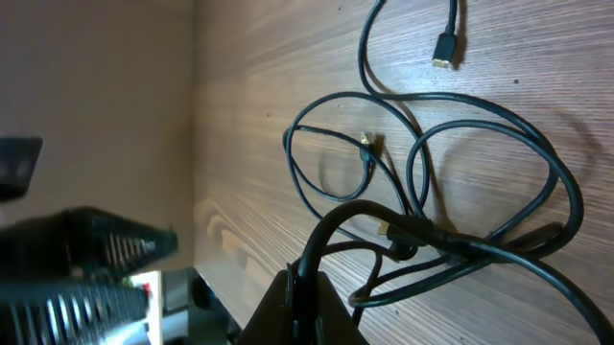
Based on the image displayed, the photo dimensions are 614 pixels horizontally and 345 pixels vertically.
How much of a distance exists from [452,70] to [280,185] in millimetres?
301

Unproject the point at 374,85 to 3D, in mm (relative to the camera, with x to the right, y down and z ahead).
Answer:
(76, -92, 332)

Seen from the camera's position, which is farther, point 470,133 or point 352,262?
point 352,262

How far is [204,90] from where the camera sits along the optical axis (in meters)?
0.738

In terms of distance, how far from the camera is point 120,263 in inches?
9.15

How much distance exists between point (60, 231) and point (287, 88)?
329 millimetres

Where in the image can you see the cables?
(432, 205)

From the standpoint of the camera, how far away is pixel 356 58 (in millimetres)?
350

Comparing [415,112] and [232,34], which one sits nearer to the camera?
[415,112]

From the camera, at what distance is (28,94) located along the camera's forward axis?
0.619 m

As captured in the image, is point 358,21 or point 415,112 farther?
point 358,21

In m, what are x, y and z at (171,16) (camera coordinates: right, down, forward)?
(-0.317, -0.371, 0.738)

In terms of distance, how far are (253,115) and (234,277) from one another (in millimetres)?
351

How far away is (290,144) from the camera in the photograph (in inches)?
17.79

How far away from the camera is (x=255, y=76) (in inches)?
21.15

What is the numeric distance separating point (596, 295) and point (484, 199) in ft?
0.286

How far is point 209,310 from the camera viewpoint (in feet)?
7.798

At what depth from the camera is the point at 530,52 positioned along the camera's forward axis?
219 millimetres
